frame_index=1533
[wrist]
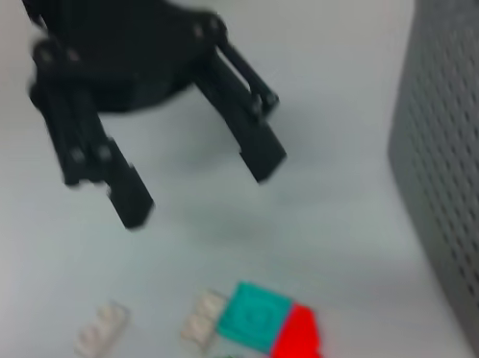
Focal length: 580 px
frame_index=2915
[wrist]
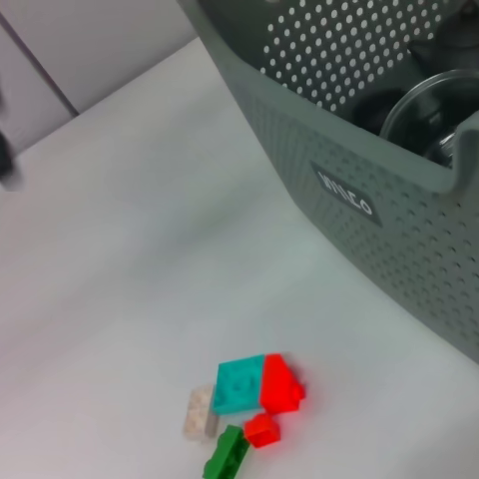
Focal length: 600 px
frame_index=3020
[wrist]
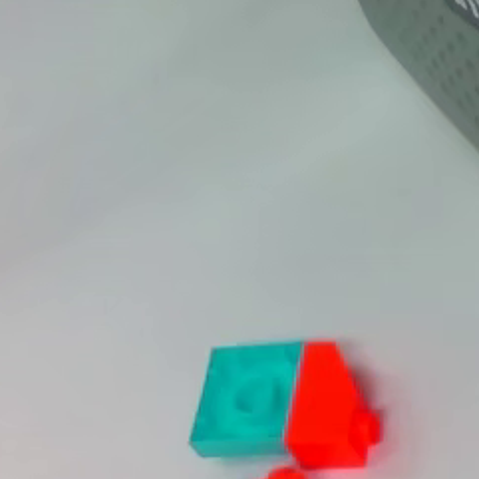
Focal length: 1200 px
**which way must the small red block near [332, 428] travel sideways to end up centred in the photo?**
left

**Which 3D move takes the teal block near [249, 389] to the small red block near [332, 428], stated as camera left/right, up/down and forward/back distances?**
right: 24 millimeters, then down: 4 millimeters, then back: 23 millimeters

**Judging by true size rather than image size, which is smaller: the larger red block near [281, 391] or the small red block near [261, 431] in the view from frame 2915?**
the small red block

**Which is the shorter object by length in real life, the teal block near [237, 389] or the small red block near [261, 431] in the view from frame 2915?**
the small red block

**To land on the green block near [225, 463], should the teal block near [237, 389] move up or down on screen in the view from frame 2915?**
down

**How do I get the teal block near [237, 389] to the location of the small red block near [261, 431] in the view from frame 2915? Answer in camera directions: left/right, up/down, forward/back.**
right: 17 millimeters, then down: 15 millimeters, then back: 29 millimeters

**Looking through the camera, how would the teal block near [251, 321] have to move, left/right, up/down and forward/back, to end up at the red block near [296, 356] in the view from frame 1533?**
right: 20 millimeters, then down: 15 millimeters, then back: 18 millimeters

